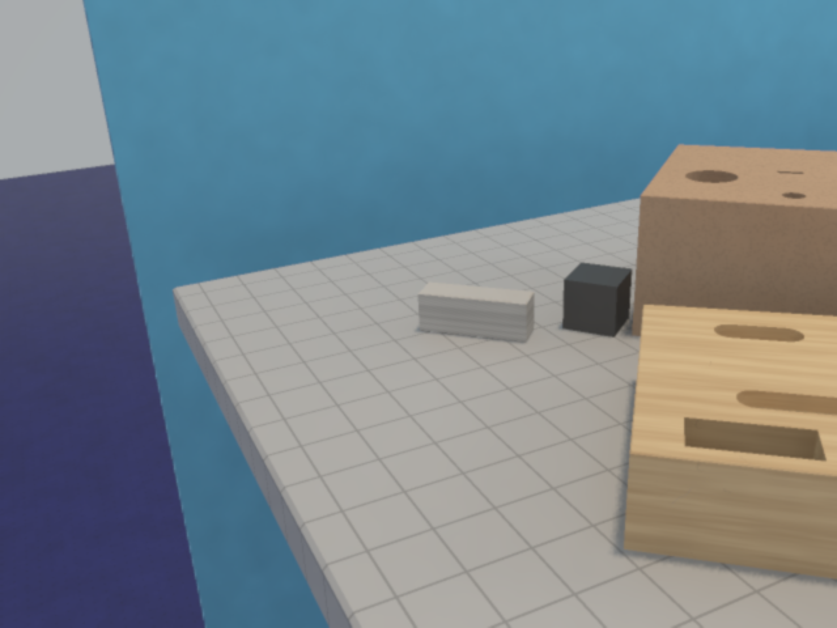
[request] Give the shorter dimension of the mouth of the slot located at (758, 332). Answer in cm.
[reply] 1.4
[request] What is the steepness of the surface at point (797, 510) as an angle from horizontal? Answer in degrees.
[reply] 90
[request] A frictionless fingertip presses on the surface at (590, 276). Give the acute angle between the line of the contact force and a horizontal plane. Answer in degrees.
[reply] 89
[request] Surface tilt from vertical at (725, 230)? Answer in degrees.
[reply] 0
